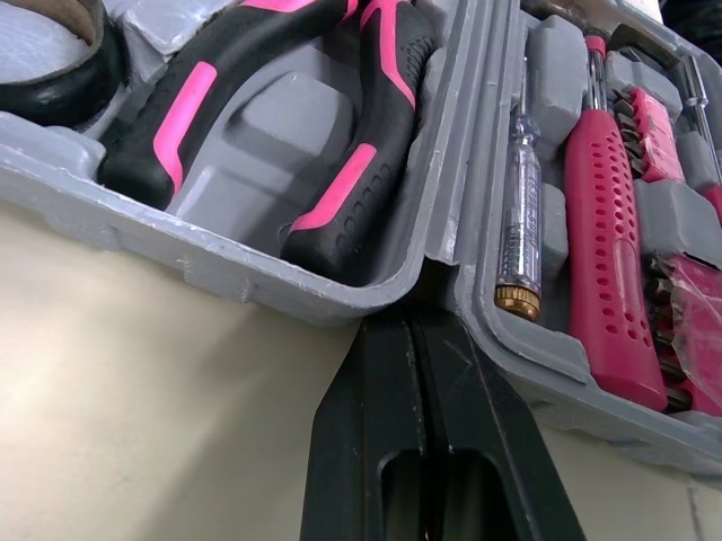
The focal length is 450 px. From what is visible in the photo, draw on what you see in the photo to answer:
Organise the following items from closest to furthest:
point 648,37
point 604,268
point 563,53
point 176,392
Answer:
point 176,392 < point 604,268 < point 563,53 < point 648,37

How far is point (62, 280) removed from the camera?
0.09 metres

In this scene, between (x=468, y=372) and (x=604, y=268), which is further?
(x=604, y=268)

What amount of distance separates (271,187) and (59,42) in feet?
0.17

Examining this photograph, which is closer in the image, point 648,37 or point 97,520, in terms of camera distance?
point 97,520

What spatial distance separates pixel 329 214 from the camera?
0.08 m

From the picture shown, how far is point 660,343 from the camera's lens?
4.14 inches

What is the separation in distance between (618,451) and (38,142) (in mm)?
137

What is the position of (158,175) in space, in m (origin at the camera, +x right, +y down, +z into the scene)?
(-0.037, -0.017, 0.078)

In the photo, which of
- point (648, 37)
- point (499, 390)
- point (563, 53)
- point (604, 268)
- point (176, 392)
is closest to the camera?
point (499, 390)

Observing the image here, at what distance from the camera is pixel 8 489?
0.235ft

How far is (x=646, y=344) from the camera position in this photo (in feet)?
0.32

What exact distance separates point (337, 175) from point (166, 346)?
4.8 centimetres

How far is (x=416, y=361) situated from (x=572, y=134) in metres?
0.11

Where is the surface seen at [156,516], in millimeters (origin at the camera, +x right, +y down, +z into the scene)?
(-36, 43, 76)

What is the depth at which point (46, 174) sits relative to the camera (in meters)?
0.07

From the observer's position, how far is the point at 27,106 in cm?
7.8

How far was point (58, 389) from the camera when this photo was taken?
0.262 ft

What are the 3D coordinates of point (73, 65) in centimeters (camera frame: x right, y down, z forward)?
(-5.5, -3.9, 8.3)

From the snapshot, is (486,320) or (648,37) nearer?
(486,320)

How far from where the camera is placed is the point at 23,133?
0.237 feet

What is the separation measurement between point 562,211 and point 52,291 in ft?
0.40

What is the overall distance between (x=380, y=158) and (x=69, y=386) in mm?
74
